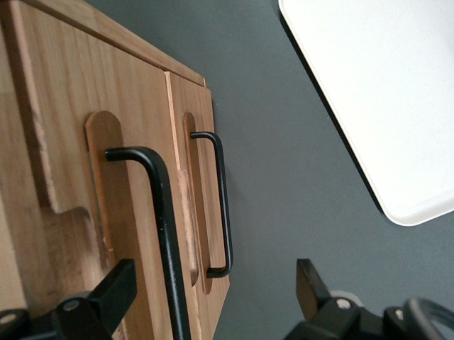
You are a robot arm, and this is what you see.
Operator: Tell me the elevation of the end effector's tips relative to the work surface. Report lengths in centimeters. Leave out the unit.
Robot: 27.7
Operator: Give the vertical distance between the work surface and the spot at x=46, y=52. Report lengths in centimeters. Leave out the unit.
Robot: 29.8
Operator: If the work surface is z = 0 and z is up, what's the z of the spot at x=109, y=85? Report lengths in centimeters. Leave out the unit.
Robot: 25.3
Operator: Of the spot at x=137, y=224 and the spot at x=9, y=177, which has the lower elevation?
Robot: spot at x=137, y=224
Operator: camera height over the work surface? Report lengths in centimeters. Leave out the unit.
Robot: 41.4
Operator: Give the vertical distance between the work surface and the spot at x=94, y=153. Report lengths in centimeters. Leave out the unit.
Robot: 28.3
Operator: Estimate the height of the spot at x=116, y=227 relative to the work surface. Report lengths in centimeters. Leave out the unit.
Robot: 27.7
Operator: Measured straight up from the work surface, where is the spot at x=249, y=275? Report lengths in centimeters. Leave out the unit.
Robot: 0.0
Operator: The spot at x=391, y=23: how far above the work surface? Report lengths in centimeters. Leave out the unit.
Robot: 0.0
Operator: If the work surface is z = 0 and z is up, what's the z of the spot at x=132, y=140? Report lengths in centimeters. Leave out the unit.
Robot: 23.8
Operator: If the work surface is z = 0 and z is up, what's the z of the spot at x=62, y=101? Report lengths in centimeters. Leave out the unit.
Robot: 29.4
